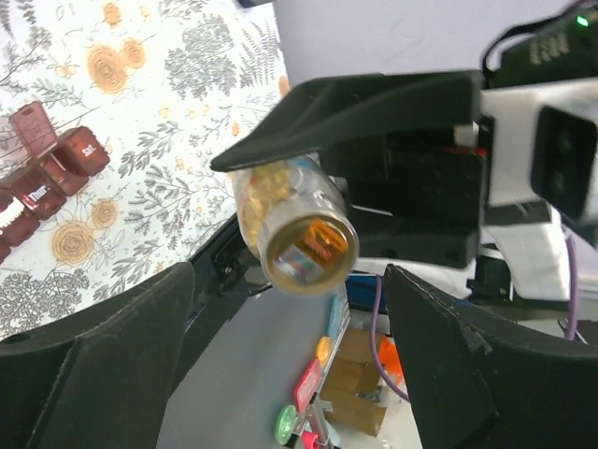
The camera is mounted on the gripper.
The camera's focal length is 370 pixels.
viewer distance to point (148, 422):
102 millimetres
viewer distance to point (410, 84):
158 millimetres
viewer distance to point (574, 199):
144 millimetres
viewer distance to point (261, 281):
627 millimetres
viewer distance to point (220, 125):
516 millimetres
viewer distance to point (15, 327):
300 millimetres
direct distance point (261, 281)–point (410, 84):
504 millimetres
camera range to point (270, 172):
168 millimetres
